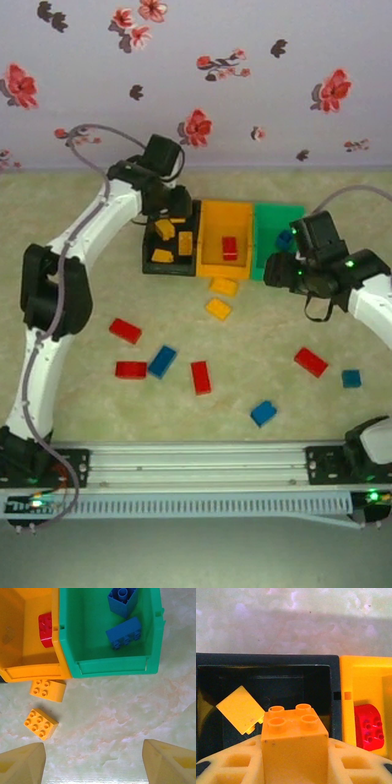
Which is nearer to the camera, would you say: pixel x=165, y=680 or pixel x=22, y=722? Pixel x=165, y=680
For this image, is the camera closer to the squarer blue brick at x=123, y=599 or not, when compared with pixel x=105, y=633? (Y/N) Y
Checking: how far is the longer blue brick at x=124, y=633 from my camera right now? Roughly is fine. 23 centimeters
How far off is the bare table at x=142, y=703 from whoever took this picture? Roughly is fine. 24 centimeters
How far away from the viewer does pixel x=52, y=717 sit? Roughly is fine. 27 centimeters
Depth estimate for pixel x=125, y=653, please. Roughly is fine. 25 centimeters
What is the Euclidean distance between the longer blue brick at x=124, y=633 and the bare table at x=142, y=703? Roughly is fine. 11 centimeters
